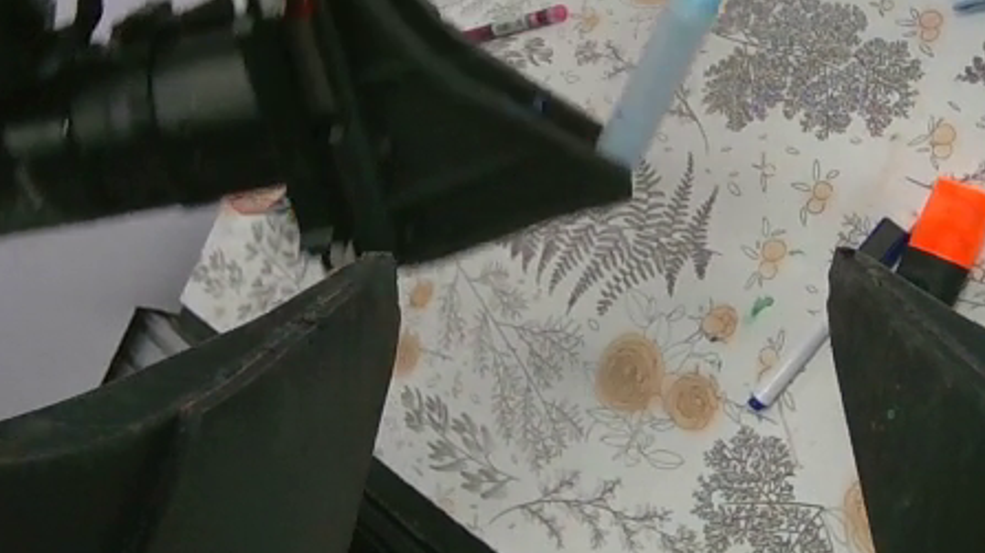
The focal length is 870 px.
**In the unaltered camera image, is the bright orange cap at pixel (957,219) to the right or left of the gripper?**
Right.

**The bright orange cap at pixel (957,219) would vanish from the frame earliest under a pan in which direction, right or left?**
Left.

